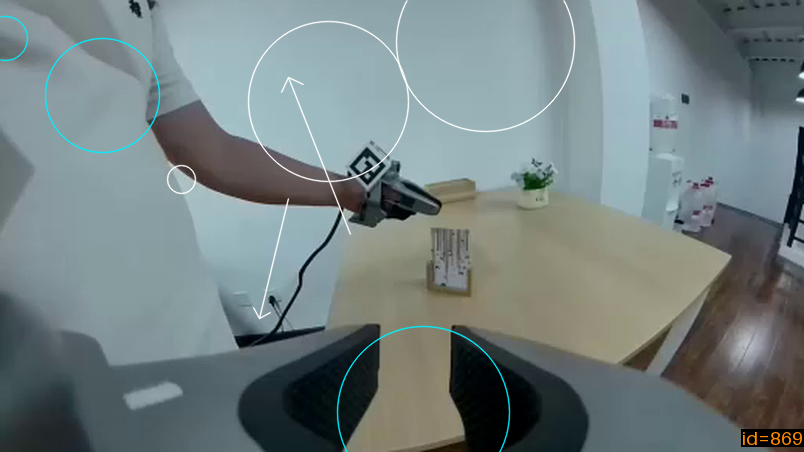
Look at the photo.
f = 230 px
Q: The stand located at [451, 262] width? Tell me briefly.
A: roughly 3.2 in
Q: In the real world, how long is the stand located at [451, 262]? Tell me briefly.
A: 5.3 in or so.
